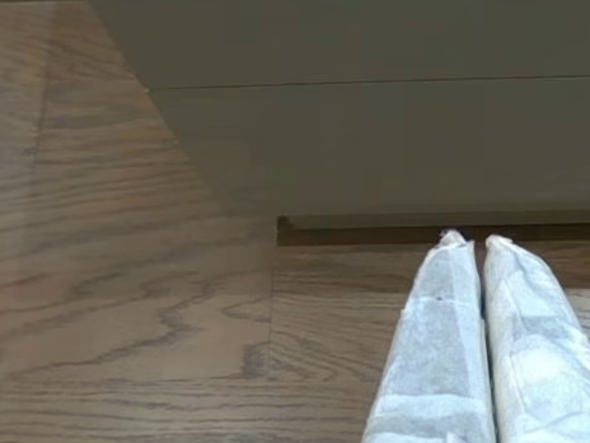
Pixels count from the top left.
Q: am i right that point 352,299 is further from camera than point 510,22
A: Yes.
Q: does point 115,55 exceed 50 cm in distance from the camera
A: Yes.
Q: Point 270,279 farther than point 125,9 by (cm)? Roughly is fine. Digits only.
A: 40
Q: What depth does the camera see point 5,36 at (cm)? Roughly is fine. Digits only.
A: 117
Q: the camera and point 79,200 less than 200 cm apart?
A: Yes.
